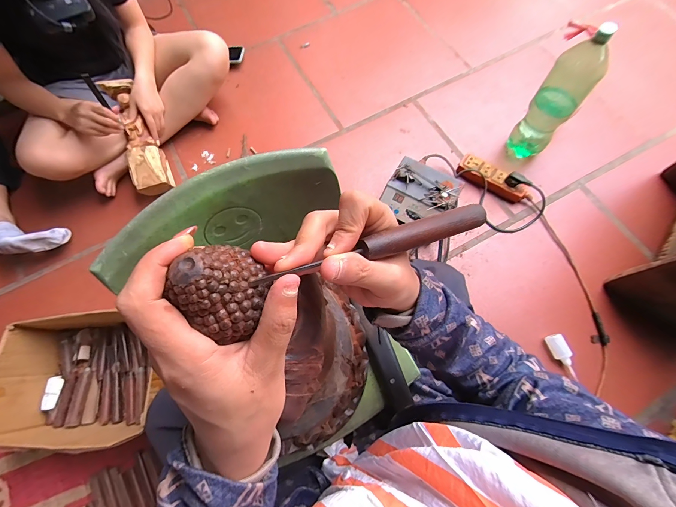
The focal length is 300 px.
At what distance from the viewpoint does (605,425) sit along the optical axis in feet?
0.752

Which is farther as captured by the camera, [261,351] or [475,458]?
[475,458]

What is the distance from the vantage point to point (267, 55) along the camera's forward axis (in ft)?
3.399

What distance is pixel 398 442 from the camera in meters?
0.319

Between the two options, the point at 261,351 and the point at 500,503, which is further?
the point at 500,503

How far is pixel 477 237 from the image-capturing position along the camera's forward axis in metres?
0.797

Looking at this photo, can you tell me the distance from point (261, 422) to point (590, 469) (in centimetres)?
21.0

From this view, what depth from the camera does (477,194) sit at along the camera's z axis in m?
0.833

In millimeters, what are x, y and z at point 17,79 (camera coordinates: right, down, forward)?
(-813, -441, 753)

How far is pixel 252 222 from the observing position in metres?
0.390

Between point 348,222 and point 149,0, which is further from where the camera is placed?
point 149,0

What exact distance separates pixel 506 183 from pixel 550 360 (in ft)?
1.458

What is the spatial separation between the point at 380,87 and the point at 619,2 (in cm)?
82.2

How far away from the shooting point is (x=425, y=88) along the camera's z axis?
947mm

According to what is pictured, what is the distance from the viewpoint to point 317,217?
0.618ft

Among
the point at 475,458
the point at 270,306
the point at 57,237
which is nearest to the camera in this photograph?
the point at 270,306

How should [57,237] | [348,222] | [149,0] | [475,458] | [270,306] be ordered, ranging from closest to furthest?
[270,306], [348,222], [475,458], [57,237], [149,0]

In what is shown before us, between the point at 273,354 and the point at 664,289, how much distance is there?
2.769ft

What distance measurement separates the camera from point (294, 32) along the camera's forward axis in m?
1.084

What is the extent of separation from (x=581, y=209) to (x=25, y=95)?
4.986ft

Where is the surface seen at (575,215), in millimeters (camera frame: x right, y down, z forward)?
(675, -107, 845)

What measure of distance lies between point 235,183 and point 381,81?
2.735 feet

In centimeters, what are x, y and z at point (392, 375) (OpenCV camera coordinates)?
(8.0, 17.8, 43.4)
